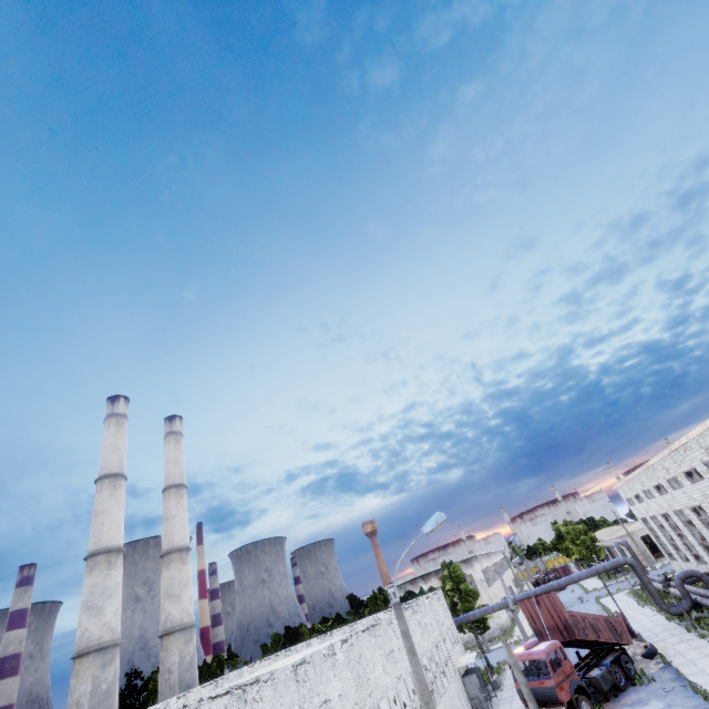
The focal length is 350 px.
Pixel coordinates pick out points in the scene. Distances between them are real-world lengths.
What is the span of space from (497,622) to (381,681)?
1643 inches

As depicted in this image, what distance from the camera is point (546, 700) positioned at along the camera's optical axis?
64.6ft

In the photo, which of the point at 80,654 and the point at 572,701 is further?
the point at 80,654

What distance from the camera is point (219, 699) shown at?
44.6 ft

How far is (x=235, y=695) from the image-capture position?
13438 millimetres

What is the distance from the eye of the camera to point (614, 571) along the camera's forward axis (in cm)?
5856

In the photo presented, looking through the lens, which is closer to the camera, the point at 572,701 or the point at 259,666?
the point at 572,701

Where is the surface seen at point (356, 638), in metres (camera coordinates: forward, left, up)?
(17.62, -0.08, -14.13)

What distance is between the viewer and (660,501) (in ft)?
122

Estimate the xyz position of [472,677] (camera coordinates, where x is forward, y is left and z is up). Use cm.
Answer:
(2756, -917, -2511)

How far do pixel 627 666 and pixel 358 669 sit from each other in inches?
757

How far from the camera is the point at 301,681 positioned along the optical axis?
1316 cm

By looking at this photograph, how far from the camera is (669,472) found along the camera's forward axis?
31.9 metres

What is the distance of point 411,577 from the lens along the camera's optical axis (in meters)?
55.0

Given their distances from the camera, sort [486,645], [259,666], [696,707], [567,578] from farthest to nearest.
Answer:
[486,645] > [259,666] > [567,578] > [696,707]

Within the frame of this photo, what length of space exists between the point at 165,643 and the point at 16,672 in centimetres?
7197

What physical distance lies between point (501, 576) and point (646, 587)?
11.6m

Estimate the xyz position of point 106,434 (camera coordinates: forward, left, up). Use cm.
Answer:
(3344, 2335, -758)

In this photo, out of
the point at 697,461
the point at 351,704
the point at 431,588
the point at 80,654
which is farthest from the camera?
the point at 431,588

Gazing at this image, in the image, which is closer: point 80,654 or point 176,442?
point 80,654

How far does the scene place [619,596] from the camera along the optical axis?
4553 centimetres

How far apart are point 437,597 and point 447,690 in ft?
26.0

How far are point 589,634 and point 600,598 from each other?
34.9 metres
